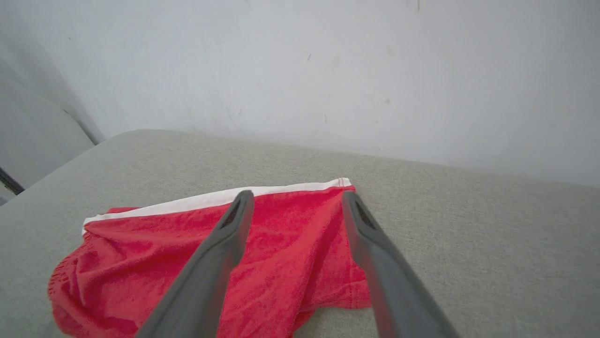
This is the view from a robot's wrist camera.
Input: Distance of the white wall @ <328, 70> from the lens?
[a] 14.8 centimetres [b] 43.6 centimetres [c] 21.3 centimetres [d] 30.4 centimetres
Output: [b]
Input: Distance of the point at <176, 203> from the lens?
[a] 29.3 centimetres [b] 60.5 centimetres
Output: [a]
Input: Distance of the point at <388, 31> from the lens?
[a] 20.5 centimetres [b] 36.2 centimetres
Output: [b]
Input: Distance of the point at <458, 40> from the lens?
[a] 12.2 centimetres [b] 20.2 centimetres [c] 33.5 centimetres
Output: [c]
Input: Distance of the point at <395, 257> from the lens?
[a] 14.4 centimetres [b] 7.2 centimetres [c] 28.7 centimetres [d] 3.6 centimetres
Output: [b]
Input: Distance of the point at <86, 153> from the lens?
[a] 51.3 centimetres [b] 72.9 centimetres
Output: [a]
